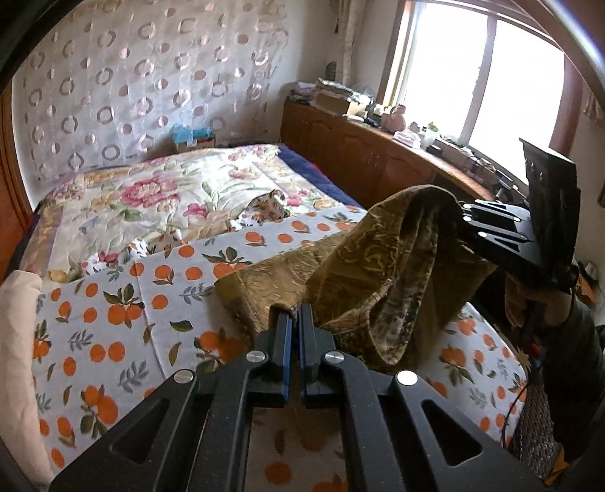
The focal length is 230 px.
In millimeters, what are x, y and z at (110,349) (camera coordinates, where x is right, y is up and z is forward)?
(-174, -89, 154)

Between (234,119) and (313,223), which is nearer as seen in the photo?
(313,223)

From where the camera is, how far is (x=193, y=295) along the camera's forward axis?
0.725 feet

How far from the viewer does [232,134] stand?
5.622 feet

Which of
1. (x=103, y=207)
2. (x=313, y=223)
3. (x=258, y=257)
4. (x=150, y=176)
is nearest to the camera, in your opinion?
(x=258, y=257)

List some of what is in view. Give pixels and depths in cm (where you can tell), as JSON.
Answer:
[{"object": "bed", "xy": [114, 310], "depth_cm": 18.3}, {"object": "cloth", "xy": [382, 257]}]

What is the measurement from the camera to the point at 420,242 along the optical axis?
0.17 meters

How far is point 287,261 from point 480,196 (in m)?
1.15

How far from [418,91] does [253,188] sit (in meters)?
1.50

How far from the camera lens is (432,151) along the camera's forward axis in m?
1.22

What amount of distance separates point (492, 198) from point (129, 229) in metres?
1.63

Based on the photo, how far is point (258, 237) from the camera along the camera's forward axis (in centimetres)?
30.5

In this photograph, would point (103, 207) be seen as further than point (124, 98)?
No

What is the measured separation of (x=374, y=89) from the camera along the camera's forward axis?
144.7 centimetres

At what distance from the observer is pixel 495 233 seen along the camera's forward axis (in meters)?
0.15

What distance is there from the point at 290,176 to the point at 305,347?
1077mm

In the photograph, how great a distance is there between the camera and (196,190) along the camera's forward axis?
84.8cm

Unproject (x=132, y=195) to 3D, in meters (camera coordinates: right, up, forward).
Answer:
(-0.661, 0.236, 0.752)
